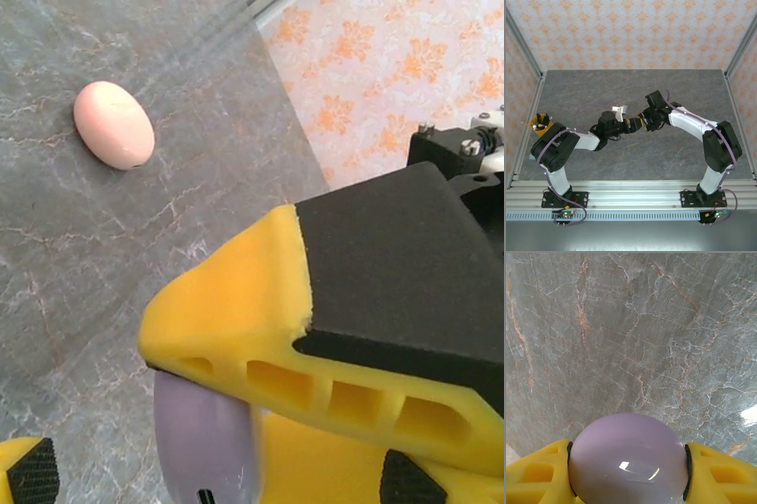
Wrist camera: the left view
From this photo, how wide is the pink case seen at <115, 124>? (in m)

about 0.049 m

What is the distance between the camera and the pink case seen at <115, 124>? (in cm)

about 24.8 cm

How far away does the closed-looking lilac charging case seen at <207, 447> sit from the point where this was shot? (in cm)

about 8.8 cm

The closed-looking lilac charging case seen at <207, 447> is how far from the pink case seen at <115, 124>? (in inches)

about 8.0 in

